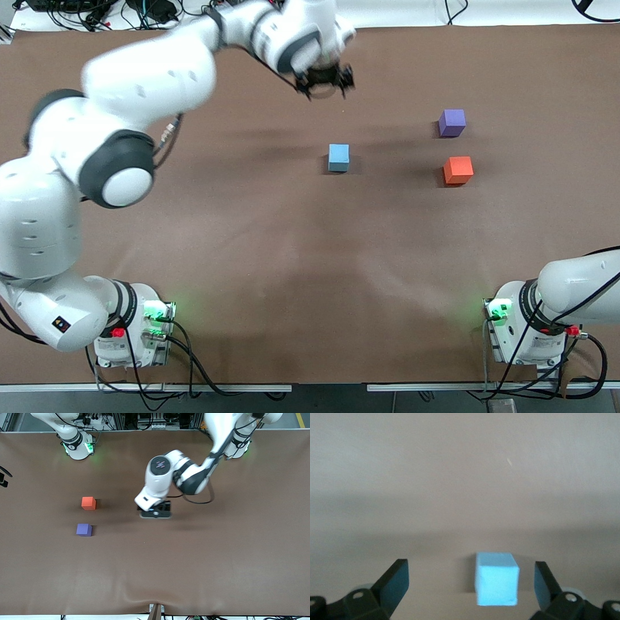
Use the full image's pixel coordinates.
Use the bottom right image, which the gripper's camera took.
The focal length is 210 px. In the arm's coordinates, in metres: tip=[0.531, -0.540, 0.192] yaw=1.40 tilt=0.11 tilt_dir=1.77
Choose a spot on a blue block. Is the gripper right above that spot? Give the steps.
Blue block: at (495, 578)
Where the gripper would land: (467, 523)
Offset right in the image ≈ 0.039 m
Offset up in the image ≈ -0.070 m
Image right, in the arm's axes = (cos(yaw), sin(yaw)) = (cos(1.40), sin(1.40)) = (0.170, 0.985)
Image up, in the arm's axes = (-sin(yaw), cos(yaw)) = (-0.985, 0.170)
Move = offset right × image right + offset up × image up = 0.039 × (0.170, 0.985) + (-0.070) × (-0.985, 0.170) = (0.076, 0.027) m
Target = tip + move = (0.531, -0.540) + (0.076, 0.027) = (0.607, -0.513) m
Length of the move = √(0.076² + 0.027²) = 0.081 m
Lined up (within 0.02 m)? 0.081 ≥ 0.02, so no
